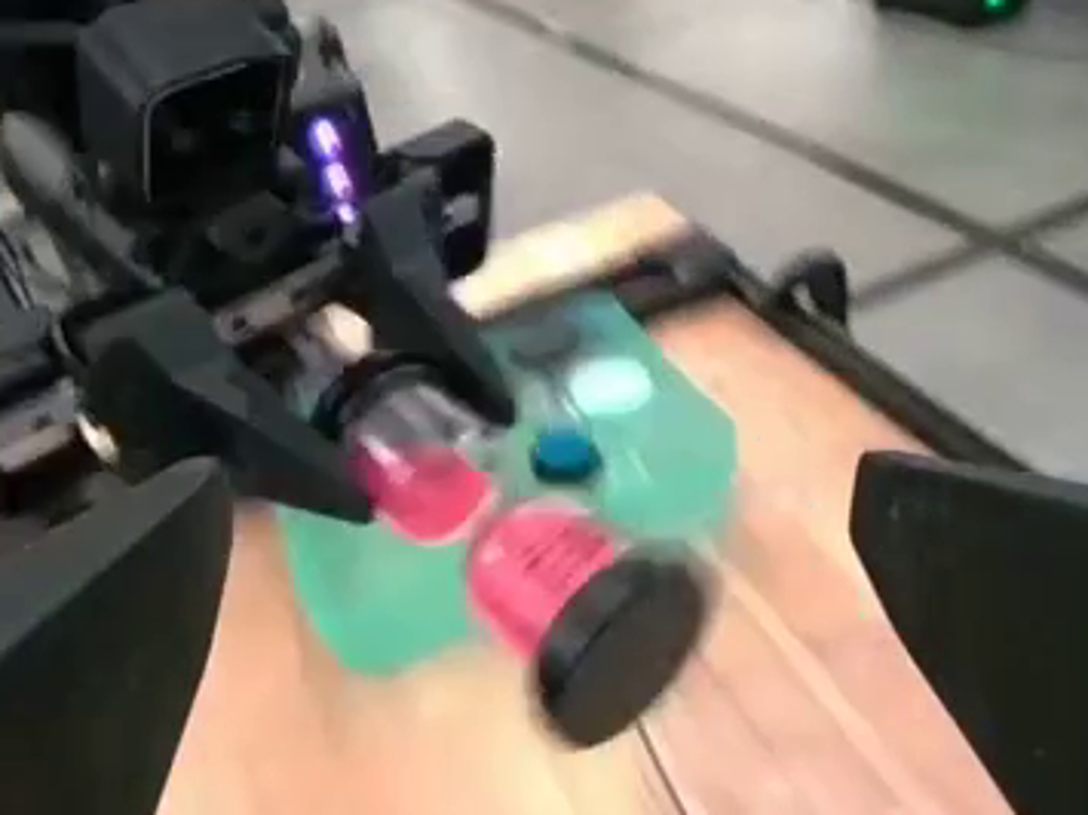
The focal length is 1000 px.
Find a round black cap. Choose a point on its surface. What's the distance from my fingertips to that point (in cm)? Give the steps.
Where the fingertips would meet: at (559, 500), depth ~ 10.9 cm
Round black cap: at (626, 629), depth ~ 20.3 cm
Forward = object depth - fingertip depth = 20.3 - 10.9 = 9.4 cm
Right of the fingertips ~ 2.3 cm
Down from the fingertips ~ 4.2 cm
Distance = sqrt(forward**2 + right**2 + down**2) = sqrt(9.4**2 + 2.3**2 + 4.2**2) = 10.5 cm
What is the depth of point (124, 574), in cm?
8.1
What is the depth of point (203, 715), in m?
0.544
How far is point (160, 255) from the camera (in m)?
0.288
